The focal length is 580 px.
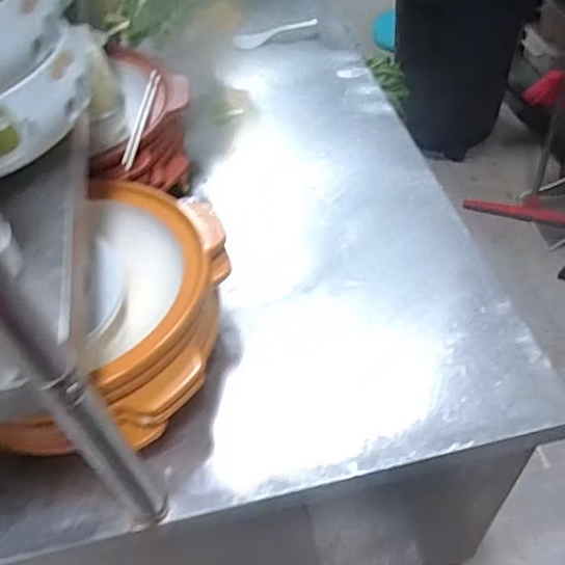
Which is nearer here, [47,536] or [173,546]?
[47,536]

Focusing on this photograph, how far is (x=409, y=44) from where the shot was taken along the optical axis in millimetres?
2050

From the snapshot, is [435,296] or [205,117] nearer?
[435,296]

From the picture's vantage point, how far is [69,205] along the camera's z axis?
0.55 m

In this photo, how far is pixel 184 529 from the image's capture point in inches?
53.66

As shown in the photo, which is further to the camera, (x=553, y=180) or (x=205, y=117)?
(x=553, y=180)

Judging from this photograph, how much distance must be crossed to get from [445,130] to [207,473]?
6.112ft

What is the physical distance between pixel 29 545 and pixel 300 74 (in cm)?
102.2

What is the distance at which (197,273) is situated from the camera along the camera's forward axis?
0.70 meters

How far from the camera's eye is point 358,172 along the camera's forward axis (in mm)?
1033

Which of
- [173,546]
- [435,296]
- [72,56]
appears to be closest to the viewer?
[72,56]

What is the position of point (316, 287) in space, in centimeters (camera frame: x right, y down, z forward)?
(5.1, 0.7, 86.9)

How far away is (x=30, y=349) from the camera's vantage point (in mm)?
398

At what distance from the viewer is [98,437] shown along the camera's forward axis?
19.91 inches

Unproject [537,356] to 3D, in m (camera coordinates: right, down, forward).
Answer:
(0.326, 0.095, 0.741)

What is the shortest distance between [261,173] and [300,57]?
0.39m

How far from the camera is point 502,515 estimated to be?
4.646ft

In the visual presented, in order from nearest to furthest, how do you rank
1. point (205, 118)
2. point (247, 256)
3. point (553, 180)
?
point (247, 256) → point (205, 118) → point (553, 180)

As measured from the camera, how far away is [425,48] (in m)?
2.04

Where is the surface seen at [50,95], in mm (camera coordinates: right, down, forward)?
(-216, -174, 539)

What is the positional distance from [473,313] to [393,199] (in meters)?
0.26

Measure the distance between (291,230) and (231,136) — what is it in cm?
29.6

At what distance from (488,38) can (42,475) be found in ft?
6.44
